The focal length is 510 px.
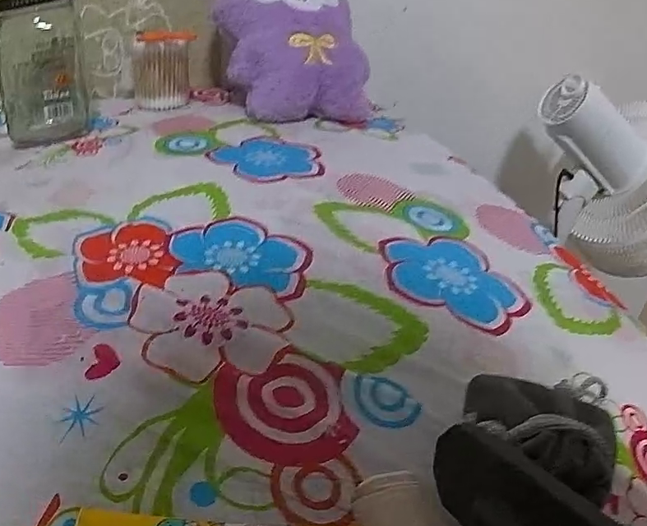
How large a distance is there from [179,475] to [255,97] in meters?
0.373

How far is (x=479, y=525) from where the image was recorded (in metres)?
0.072

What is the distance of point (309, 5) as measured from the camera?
44.5cm

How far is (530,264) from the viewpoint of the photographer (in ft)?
0.974

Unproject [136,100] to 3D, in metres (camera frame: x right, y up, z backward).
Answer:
(-0.177, 0.175, -0.477)

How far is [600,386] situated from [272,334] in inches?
6.17

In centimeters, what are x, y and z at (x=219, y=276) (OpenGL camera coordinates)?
(-4.8, -0.6, -23.5)

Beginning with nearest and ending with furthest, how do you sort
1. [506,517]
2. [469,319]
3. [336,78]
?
[506,517], [469,319], [336,78]

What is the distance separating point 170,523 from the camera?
0.105m

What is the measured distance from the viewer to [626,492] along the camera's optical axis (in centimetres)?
16.3

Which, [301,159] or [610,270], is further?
[610,270]

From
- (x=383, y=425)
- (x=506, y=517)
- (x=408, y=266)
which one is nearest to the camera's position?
(x=506, y=517)

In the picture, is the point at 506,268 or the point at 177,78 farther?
the point at 177,78

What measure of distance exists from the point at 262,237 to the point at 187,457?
0.468 feet

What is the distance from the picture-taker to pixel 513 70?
2.269 ft

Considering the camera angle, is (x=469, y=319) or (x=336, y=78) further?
(x=336, y=78)

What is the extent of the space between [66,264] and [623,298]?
122.8 cm

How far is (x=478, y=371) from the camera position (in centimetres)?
20.5

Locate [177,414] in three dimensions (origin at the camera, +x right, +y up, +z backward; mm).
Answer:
(-50, -52, -163)

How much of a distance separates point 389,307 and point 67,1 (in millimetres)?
352

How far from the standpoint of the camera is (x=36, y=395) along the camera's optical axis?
160mm

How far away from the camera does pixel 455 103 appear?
2.271 feet

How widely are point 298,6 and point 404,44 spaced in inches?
8.73
